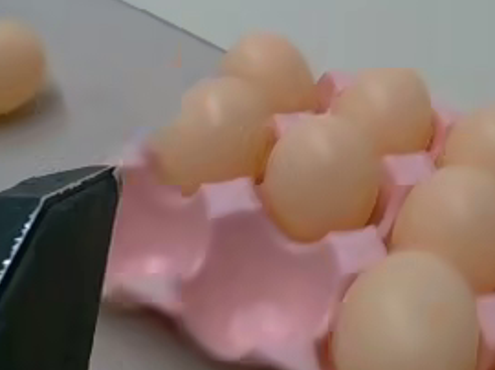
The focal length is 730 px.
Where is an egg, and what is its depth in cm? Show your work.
Location: (406, 321)
Endpoints: (332, 337), (479, 337)
Apparent size = 479 - 332 = 147 px
Actual size ~ 3.9 cm
Distance = focal length * actual size / apparent size = 730 * 3.9 / 147 = 19.4 cm
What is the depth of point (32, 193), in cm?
7.6
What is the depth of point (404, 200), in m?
0.240
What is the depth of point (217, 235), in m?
0.232
